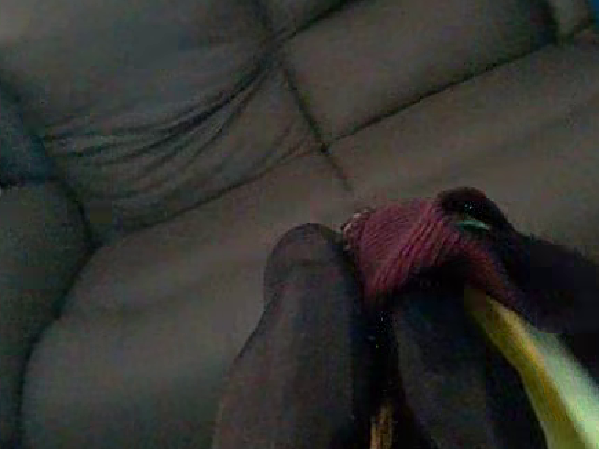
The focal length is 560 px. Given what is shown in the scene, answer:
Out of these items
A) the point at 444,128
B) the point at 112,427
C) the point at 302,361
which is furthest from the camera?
the point at 444,128

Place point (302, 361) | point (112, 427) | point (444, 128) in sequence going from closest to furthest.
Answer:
point (302, 361), point (112, 427), point (444, 128)

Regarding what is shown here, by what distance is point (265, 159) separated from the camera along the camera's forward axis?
1057 mm

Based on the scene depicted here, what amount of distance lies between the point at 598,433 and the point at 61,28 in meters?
1.087

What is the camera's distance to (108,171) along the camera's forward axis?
104.4 cm

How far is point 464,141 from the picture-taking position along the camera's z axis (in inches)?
33.92

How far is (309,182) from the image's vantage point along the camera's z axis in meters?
0.948

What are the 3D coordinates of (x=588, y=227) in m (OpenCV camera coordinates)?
(0.355, 0.004, 0.668)

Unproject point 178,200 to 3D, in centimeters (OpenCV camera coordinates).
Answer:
(-22.4, -4.5, 104.1)

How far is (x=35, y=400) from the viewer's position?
74.3 centimetres

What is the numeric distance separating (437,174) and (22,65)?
30.07 inches

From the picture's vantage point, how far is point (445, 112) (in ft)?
3.157

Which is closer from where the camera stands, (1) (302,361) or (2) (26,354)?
(1) (302,361)

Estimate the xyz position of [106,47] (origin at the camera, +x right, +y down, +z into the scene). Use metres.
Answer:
(-0.342, -0.316, 0.994)

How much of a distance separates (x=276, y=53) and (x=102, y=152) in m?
0.388

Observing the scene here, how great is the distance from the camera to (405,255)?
0.073 meters

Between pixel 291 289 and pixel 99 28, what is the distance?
1.042 meters

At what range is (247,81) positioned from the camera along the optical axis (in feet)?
3.525

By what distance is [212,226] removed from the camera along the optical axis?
0.943 metres

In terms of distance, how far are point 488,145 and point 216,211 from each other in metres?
0.469

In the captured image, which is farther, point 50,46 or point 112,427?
point 50,46

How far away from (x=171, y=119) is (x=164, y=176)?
0.353ft
